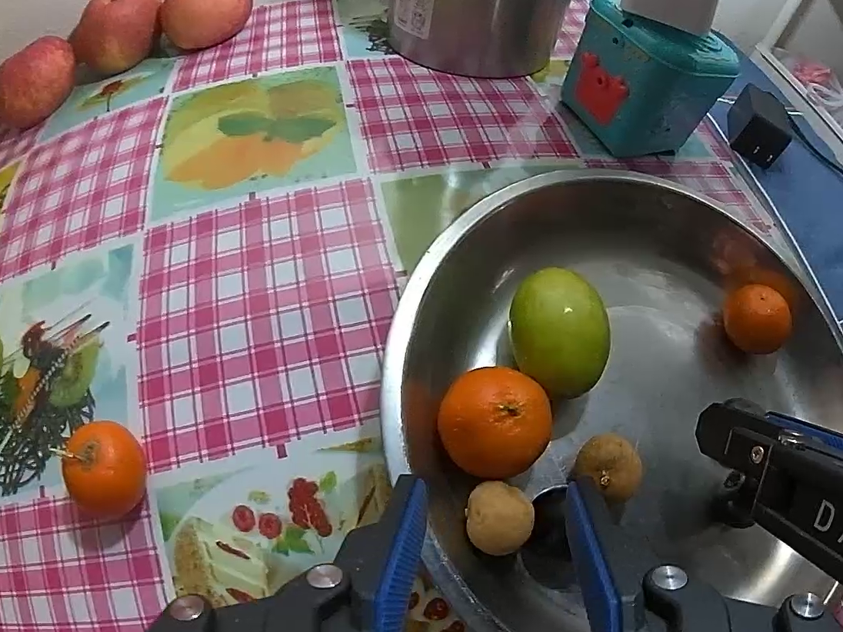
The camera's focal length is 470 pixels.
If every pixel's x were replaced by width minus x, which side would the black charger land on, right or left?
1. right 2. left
2
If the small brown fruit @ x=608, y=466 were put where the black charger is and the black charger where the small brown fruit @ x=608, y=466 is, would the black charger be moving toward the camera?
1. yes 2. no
1
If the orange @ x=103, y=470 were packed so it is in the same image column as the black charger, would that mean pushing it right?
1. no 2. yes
2
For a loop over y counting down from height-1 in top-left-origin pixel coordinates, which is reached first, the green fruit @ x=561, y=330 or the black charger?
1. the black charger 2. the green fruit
2
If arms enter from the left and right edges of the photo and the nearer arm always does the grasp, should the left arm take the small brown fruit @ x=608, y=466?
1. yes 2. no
2
